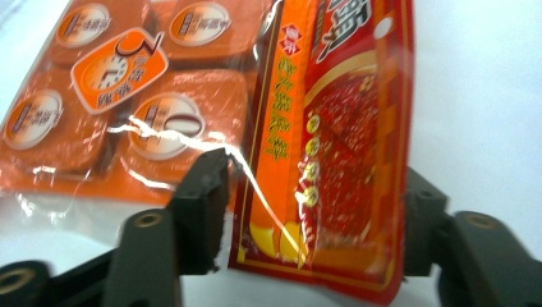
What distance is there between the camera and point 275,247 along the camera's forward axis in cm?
11.6

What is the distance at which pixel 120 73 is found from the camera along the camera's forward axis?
5.92 inches

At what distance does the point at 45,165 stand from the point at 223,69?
106 millimetres

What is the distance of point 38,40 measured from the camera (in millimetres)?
223

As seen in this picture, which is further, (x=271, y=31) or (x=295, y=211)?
(x=271, y=31)

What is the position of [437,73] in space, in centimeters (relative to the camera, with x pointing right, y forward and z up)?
(8.9, 14.7, 4.2)

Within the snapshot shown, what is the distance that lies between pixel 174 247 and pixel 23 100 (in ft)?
0.518

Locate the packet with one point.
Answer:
(339, 128)

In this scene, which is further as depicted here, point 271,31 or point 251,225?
point 271,31

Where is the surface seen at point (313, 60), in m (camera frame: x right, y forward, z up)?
(0.022, 0.144, 0.048)

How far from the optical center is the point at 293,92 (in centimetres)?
14.2

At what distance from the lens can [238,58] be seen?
149 millimetres

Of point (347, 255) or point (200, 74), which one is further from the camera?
point (200, 74)

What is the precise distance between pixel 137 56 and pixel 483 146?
18.1 centimetres

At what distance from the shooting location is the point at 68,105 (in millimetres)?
148

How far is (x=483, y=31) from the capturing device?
0.150m

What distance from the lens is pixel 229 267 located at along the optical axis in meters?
0.118

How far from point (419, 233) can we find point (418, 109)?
0.090 metres
